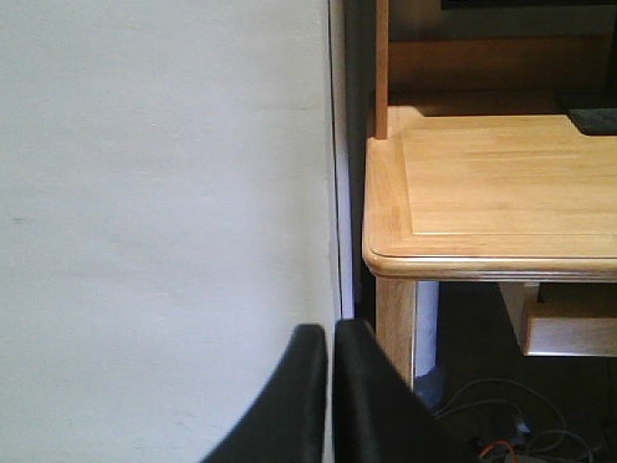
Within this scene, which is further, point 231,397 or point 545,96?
point 231,397

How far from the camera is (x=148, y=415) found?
1.10 meters

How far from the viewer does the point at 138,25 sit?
763 mm

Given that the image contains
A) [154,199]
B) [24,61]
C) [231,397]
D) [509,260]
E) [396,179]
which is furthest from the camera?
[231,397]

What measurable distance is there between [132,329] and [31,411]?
283 millimetres

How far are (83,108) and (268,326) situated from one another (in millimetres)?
424

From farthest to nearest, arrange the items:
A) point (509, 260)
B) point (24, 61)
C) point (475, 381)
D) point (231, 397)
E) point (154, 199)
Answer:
point (475, 381) > point (231, 397) > point (154, 199) > point (24, 61) > point (509, 260)

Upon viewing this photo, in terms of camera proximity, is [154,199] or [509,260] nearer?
[509,260]

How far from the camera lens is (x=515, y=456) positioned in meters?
1.16

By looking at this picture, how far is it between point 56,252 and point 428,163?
1.885 feet

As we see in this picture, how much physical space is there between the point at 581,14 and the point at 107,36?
72.6cm

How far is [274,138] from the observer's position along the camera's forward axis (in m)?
0.82

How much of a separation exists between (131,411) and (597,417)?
1002 mm

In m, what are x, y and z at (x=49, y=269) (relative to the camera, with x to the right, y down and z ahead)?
(-0.396, 0.058, 0.959)

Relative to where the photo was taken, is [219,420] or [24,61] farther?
[219,420]

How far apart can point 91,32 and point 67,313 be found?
456 mm

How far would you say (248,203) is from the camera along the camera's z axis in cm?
87.6

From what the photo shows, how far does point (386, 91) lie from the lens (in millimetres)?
787

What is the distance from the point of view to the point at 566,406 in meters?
1.42

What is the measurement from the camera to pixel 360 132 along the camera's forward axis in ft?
3.11

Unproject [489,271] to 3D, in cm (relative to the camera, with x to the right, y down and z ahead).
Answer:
(16.1, 3.6, 54.1)

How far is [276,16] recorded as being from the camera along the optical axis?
74.3 centimetres

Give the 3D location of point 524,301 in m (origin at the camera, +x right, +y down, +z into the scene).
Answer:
(0.208, 0.068, 0.588)
